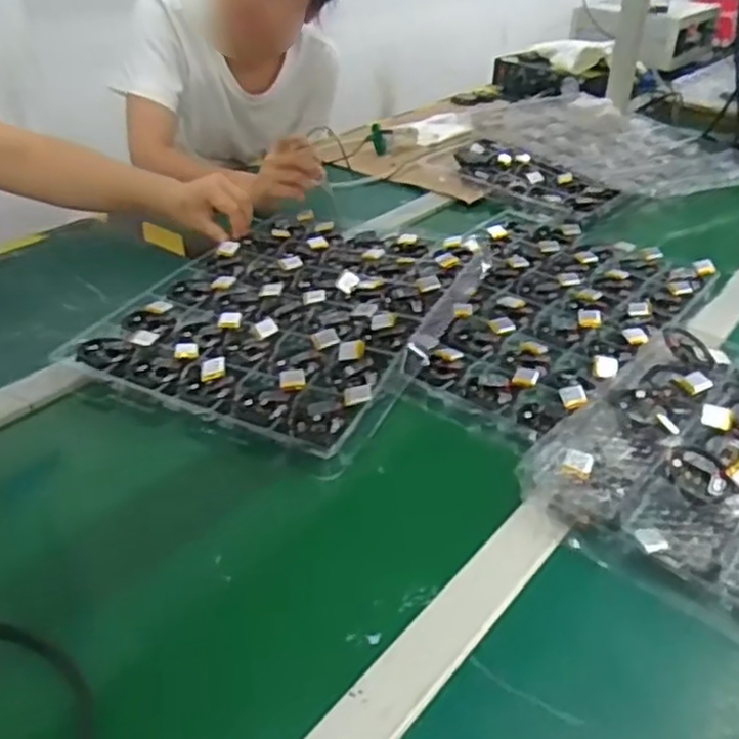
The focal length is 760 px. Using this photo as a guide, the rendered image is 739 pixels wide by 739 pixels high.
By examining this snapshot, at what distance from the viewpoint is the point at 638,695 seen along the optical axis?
454 millimetres

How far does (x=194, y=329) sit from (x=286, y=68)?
2.231 ft

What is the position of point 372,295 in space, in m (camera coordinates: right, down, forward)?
(0.003, -0.081, 0.826)

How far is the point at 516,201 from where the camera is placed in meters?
1.14

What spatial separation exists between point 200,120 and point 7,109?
38.7 cm

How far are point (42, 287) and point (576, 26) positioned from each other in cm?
164.6

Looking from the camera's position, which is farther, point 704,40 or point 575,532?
point 704,40

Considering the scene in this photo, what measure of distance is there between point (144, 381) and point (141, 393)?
2.1cm

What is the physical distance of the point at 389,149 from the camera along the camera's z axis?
4.353 ft

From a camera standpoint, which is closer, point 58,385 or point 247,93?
point 58,385

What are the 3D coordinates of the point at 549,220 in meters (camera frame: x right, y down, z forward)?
(0.251, -0.208, 1.065)

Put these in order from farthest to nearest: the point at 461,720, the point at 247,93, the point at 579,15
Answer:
the point at 579,15 > the point at 247,93 > the point at 461,720

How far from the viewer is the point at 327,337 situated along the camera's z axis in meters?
0.73

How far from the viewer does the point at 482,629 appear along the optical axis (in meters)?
0.49

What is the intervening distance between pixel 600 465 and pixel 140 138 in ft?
2.91

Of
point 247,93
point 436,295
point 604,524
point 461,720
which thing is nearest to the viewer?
point 461,720

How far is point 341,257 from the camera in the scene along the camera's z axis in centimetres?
91.6

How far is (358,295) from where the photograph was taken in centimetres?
82.8

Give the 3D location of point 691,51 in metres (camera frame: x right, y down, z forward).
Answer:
(0.835, -0.825, 1.974)

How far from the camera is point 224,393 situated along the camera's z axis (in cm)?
68.7

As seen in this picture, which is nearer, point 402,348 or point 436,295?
point 402,348

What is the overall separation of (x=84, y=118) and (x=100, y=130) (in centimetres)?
3.7

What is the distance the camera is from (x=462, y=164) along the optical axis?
1.23 metres
